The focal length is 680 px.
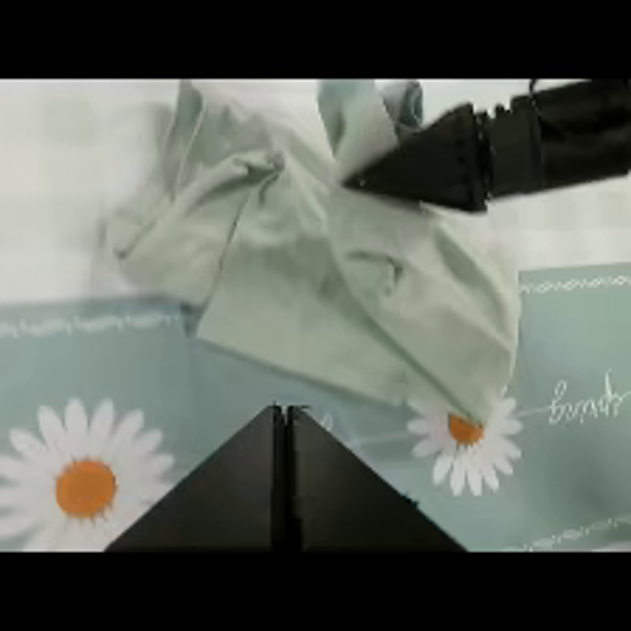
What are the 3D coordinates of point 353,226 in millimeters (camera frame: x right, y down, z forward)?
(46, -77, 523)

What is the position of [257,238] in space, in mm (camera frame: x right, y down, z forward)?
(-28, -68, 522)

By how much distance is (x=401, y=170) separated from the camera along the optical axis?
416mm

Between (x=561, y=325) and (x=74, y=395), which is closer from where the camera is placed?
(x=74, y=395)

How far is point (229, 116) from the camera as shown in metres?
0.53

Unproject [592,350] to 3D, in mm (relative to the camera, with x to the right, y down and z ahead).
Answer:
(282, 23, 638)

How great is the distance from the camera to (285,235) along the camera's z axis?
1.746 feet

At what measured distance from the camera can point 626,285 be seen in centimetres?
67.5

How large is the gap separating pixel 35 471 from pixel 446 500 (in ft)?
1.01

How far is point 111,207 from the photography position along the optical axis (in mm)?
481

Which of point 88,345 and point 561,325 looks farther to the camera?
point 561,325

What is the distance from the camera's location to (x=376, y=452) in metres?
0.52

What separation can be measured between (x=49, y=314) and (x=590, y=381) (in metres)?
0.48

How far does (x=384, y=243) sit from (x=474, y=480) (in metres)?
0.21

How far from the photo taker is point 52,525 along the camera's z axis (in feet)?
1.36

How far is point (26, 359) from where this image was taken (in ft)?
1.42

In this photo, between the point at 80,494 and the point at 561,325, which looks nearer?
the point at 80,494

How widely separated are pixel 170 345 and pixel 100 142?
0.15 meters

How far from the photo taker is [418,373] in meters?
0.55

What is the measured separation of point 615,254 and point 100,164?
502 millimetres

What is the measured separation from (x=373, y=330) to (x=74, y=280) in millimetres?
232
